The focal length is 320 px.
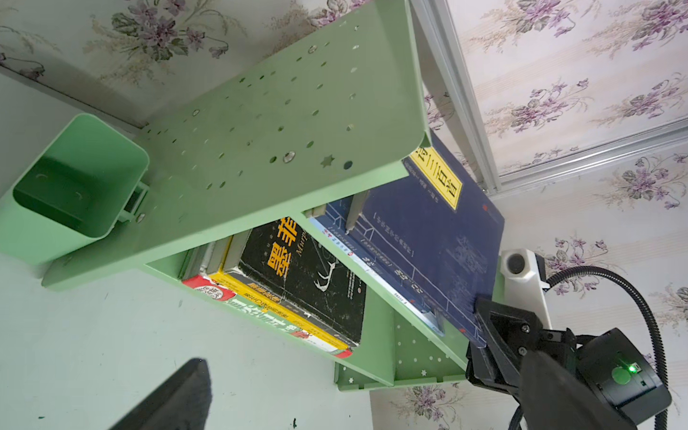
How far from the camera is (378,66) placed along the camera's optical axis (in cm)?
21.3

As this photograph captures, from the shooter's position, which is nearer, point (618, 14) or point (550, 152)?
point (618, 14)

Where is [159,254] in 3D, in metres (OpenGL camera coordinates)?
(-0.131, -0.025, -0.244)

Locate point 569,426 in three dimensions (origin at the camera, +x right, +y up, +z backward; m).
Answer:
(0.052, -0.046, -0.074)

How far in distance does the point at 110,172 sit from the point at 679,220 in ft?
3.114

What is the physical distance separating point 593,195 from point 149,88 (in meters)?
0.857

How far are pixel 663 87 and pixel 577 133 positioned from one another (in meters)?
0.146

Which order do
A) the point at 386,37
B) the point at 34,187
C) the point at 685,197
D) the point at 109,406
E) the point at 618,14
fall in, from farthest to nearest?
the point at 685,197 → the point at 618,14 → the point at 109,406 → the point at 34,187 → the point at 386,37

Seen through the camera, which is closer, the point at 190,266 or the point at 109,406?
the point at 190,266

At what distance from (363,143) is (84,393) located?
34.4 cm

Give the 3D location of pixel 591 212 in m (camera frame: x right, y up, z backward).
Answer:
(0.558, 0.006, -0.680)

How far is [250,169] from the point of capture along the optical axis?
23.0 centimetres

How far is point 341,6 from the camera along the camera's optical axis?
0.353 meters

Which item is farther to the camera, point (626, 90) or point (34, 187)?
point (626, 90)

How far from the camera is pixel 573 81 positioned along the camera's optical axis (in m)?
0.494

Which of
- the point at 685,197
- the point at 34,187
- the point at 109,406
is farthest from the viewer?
the point at 685,197

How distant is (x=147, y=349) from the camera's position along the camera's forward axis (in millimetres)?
378

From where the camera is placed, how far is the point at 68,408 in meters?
0.313

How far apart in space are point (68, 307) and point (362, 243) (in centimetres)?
29.4

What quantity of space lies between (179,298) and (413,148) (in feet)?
1.239

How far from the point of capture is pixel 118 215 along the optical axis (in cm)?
27.6

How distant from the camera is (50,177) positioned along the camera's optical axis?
12.80 inches

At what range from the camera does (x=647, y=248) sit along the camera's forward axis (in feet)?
2.038
